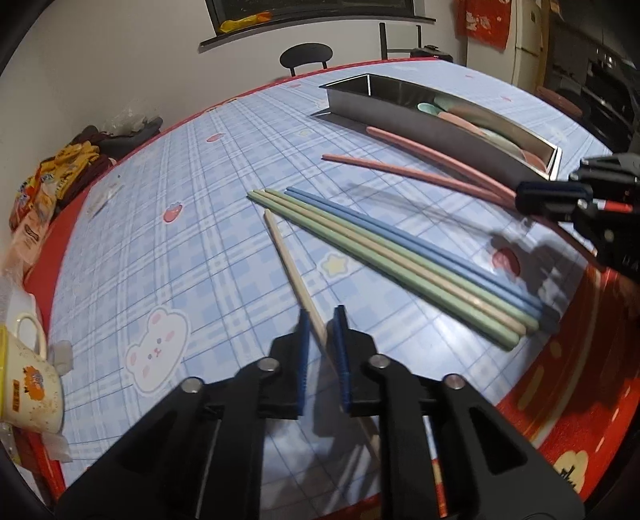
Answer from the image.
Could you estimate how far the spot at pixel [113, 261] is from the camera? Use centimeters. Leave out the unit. 19.1
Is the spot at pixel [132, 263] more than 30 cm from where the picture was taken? nope
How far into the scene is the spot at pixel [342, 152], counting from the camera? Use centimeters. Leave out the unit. 22.5
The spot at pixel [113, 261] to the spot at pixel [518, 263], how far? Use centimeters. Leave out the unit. 35.8
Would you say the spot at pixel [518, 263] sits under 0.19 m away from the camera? yep
